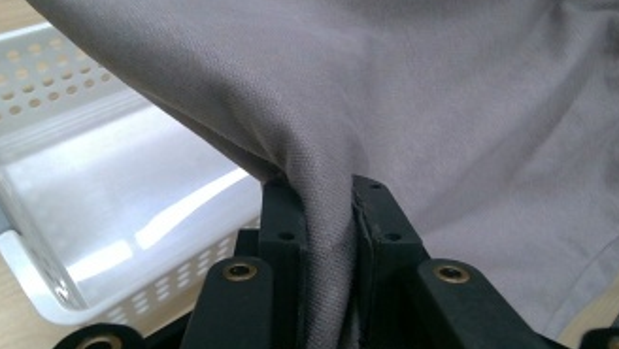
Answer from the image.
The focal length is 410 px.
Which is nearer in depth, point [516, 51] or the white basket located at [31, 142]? point [516, 51]
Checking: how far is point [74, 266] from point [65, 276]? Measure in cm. 0.9 cm
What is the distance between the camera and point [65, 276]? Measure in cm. 26.9 cm
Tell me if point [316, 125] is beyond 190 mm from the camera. no
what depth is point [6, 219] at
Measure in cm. 20.3 cm
